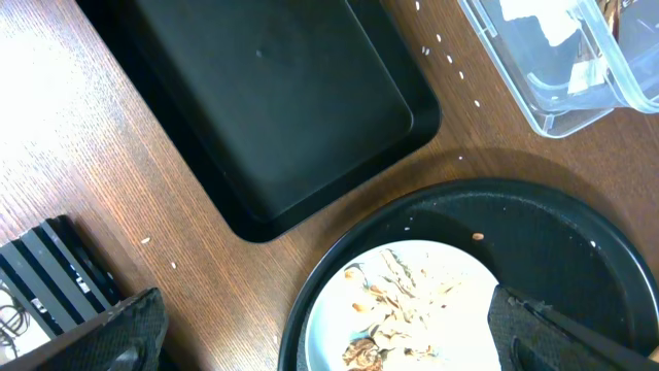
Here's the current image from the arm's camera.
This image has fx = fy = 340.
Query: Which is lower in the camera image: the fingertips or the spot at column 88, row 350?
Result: The spot at column 88, row 350
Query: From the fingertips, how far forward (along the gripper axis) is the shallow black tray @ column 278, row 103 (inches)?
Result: 9 in
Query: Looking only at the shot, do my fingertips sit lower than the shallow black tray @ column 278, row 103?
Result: Yes
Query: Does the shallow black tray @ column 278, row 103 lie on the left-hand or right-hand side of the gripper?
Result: Left
